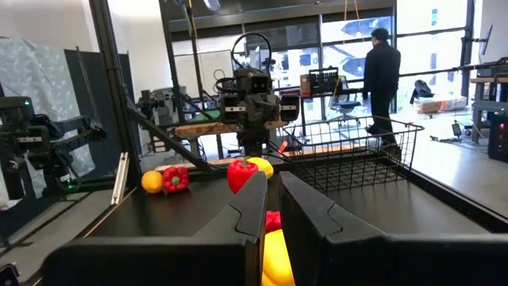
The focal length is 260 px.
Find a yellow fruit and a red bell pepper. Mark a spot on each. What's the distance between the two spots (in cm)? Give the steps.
Yellow fruit: pixel (152, 177), depth: about 68.6 cm
Red bell pepper: pixel (175, 175), depth: about 69.0 cm
Offset in the image plane: about 6.1 cm
Depth offset = 69.0 - 68.6 = 0.4 cm
Straight-line distance = sqrt(offset in the image plane^2 + depth offset^2) = sqrt(6.1^2 + 0.4^2) = 6.1 cm
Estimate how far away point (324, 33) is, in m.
3.943
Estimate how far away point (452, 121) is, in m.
3.596
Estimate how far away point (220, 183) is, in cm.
71.6
